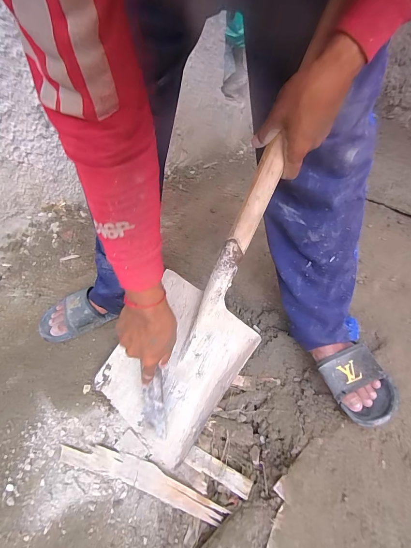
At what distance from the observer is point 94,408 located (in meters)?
0.579

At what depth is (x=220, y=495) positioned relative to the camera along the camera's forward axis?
483 mm

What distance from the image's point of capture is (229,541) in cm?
41.8

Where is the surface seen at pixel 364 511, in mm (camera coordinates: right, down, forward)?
(238, 356, 434)

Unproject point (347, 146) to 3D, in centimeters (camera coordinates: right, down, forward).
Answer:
(21.4, -19.1, 43.4)

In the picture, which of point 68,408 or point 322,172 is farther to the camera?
point 68,408

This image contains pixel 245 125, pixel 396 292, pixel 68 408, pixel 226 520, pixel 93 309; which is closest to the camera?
pixel 226 520

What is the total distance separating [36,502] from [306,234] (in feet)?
2.145

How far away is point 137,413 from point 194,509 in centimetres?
18.8

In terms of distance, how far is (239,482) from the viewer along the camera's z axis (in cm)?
47.2

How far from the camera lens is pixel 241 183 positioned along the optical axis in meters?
1.164

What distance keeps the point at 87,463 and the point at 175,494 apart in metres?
0.169

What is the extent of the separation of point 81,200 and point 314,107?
834mm

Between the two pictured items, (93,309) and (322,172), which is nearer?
(322,172)

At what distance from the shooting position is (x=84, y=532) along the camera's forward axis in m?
0.461

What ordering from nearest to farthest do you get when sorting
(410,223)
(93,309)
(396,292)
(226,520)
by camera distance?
(226,520), (93,309), (396,292), (410,223)

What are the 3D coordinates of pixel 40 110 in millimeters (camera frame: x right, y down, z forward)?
(-438, -434, 767)

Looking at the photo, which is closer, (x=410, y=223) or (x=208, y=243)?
(x=208, y=243)

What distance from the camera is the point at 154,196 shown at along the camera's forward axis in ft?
1.122

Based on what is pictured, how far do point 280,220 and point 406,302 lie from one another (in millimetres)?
437

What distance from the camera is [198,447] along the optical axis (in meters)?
0.520

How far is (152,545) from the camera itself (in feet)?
1.494

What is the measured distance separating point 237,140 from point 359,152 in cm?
96.4
